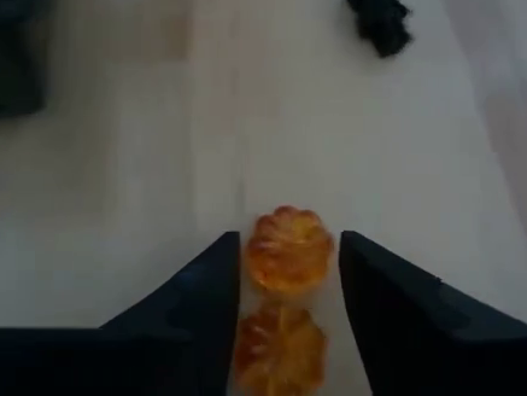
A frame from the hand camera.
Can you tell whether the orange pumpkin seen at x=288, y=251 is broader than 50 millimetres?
no
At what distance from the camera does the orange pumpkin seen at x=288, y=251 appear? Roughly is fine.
10 centimetres
